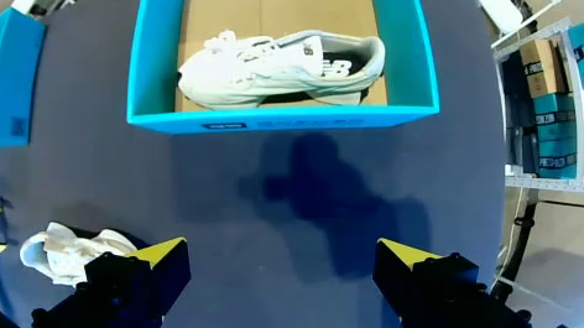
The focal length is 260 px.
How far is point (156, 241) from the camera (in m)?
0.392
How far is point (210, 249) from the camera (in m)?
0.395
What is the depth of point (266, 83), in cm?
31.9
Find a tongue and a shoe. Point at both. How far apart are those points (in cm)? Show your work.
Tongue: at (306, 53), depth ≈ 30.4 cm
Shoe: at (234, 73), depth ≈ 31.9 cm
Gap in the image plane ≈ 9.3 cm
Depth gap = 31.9 − 30.4 = 1.5 cm
Total distance = √(gap in the image plane² + depth gap²) = √(9.3² + 1.5²) = 9.4 cm
